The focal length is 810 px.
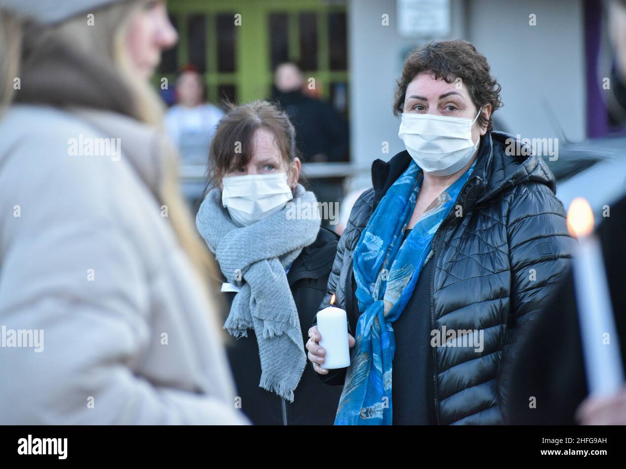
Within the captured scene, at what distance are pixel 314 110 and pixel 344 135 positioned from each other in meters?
0.31

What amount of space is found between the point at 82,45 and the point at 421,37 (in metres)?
3.86

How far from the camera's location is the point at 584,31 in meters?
6.50

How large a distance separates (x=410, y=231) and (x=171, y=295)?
43.2 inches

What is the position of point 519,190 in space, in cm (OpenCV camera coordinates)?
(60, -13, 234)

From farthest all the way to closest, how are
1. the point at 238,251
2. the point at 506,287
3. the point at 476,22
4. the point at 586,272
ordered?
the point at 476,22 → the point at 238,251 → the point at 506,287 → the point at 586,272

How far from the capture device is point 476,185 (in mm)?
2334

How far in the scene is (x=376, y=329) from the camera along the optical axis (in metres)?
2.37

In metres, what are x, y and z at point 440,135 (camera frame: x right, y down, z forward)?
(0.39, -0.30, 2.45)

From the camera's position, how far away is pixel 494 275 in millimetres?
2260

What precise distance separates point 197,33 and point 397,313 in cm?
613

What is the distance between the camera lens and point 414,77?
2.52 m

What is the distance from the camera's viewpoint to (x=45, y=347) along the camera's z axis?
55.5 inches

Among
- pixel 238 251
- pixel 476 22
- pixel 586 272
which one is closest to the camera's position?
pixel 586 272

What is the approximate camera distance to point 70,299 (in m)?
1.41

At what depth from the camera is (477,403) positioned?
2237 mm

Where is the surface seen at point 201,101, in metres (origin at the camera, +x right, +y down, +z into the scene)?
(-0.78, -0.92, 5.62)

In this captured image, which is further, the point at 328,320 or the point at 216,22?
the point at 216,22

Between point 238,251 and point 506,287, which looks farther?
point 238,251

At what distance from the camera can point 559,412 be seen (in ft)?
5.24

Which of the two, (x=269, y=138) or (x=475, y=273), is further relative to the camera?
(x=269, y=138)

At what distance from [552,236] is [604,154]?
6.48ft
